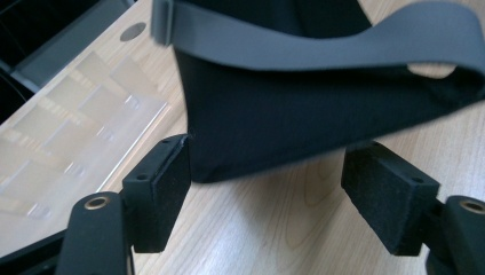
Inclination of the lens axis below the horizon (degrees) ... 52
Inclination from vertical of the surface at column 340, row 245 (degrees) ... 90
